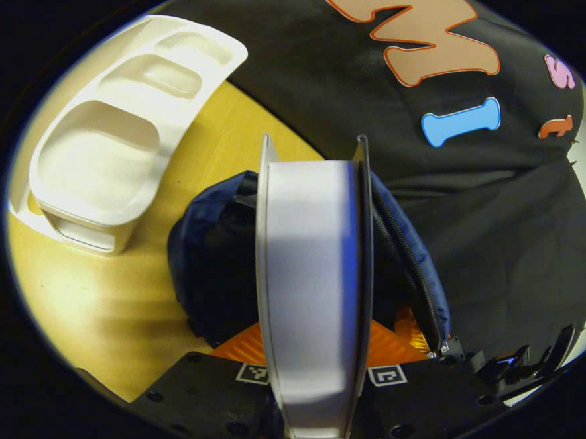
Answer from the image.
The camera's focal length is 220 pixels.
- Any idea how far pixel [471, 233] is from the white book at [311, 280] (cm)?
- about 64 centimeters
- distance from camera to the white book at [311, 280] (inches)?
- about 3 inches
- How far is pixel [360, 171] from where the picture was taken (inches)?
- about 3 inches
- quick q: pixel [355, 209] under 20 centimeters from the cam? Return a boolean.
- true
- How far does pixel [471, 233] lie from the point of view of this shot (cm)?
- about 46 centimeters
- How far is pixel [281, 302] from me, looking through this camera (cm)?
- about 7 centimeters
